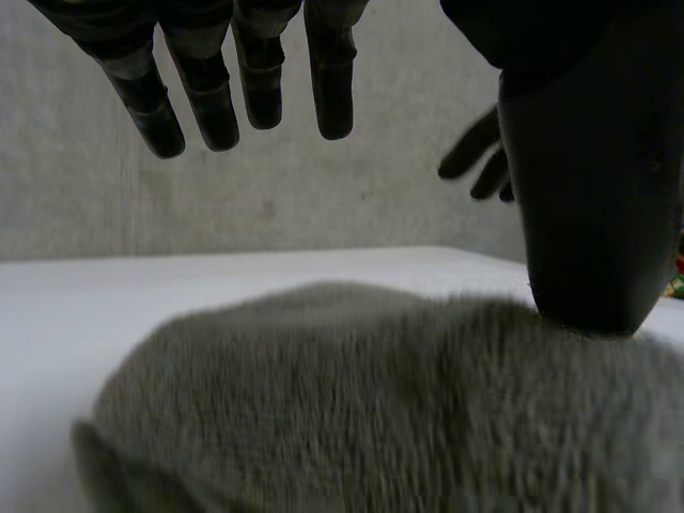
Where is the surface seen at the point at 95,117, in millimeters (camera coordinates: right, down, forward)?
(-315, -183, 530)

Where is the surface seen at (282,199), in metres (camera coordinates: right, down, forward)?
(-0.102, -0.103, 0.713)

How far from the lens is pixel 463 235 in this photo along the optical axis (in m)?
1.026

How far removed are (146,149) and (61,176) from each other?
0.110 m

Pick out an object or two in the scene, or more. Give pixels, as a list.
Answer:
- towel (353, 406)

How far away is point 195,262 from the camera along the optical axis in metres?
0.601

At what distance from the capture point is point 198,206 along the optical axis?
63.0 cm

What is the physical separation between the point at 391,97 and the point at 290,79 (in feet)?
0.732

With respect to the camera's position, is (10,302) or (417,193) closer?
(10,302)

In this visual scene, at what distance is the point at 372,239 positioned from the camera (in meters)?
0.850

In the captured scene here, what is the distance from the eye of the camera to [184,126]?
59.5 centimetres

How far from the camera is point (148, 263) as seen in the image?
0.569 metres

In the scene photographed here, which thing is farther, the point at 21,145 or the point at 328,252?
the point at 328,252

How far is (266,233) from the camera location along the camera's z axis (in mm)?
708

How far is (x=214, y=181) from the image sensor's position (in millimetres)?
637

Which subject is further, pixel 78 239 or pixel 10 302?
pixel 78 239

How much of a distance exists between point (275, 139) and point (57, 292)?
388 mm

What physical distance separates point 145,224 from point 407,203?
20.37 inches
